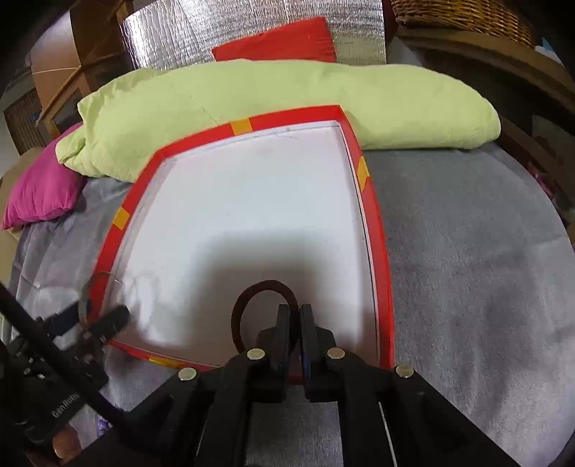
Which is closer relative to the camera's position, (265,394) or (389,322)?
(265,394)

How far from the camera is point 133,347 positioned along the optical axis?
0.454ft

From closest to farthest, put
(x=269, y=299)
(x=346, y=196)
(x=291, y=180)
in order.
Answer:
(x=269, y=299), (x=346, y=196), (x=291, y=180)

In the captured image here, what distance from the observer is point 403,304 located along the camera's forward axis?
0.441 feet

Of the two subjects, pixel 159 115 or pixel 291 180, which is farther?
pixel 159 115

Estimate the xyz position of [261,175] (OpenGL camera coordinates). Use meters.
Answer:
(-0.029, 0.077, -0.208)

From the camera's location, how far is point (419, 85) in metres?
0.19

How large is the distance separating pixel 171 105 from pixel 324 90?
210 millimetres

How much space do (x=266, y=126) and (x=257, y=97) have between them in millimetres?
46

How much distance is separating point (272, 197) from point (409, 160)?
18.3cm

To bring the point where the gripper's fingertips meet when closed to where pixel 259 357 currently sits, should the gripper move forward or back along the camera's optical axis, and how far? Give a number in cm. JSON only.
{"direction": "back", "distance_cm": 5.3}

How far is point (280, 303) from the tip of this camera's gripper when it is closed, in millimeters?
14

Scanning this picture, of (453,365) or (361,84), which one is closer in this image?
(453,365)

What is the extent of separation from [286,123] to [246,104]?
2.46 inches

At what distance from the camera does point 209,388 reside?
6.4 cm

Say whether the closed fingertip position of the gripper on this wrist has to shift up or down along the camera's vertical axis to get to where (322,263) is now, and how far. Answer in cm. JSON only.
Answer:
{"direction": "up", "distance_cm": 3.0}

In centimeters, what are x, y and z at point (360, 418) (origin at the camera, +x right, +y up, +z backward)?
(1.9, -4.7, -4.7)

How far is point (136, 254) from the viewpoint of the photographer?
0.642 ft

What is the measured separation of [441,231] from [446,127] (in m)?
0.16

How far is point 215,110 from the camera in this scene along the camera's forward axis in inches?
9.27

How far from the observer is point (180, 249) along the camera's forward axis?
0.603ft

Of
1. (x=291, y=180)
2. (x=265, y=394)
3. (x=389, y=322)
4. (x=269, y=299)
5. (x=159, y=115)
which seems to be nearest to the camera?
(x=265, y=394)

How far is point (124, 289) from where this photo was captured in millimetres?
174

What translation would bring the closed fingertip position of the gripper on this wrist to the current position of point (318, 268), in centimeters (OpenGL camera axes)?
(1.8, 2.6, -2.0)

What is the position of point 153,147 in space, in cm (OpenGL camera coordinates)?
(-21.1, 16.2, -26.2)

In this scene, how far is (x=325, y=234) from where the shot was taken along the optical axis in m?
0.16

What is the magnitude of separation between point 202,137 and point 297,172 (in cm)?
15.7
